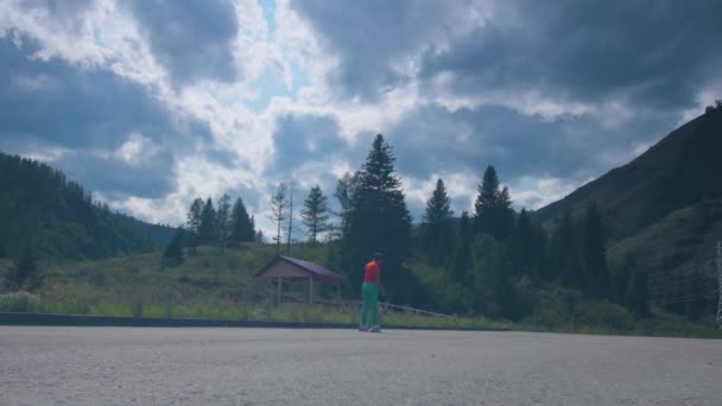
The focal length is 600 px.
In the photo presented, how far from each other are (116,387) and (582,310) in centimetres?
5751

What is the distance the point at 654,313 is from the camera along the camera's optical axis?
79.5m

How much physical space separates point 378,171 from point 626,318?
27337 mm

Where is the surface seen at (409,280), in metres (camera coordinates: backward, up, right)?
(-47.38, -6.11, 3.78)

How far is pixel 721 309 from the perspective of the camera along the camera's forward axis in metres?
58.2

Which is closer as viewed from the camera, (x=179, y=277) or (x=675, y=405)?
(x=675, y=405)

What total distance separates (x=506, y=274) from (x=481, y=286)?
112 inches

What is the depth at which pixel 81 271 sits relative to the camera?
54.3m

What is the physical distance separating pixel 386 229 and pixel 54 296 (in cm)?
3391

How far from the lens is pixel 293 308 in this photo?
22156mm

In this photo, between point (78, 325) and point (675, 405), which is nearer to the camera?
point (675, 405)

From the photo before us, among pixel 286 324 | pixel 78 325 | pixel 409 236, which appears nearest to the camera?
pixel 78 325

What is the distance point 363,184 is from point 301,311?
3139 cm

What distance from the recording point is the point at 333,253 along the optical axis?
53.8 m

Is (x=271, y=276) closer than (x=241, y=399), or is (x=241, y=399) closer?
(x=241, y=399)

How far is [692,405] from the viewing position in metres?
4.68

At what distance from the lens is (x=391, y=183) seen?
166 ft

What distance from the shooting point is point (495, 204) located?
75062mm

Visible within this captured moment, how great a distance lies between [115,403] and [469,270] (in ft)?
181

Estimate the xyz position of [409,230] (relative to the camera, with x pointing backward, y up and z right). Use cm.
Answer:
(-4881, -226, 390)

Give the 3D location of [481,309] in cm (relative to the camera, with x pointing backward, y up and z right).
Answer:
(-5006, -883, 1001)

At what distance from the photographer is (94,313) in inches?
547

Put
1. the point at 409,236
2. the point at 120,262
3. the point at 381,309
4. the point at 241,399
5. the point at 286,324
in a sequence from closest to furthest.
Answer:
the point at 241,399
the point at 286,324
the point at 381,309
the point at 409,236
the point at 120,262
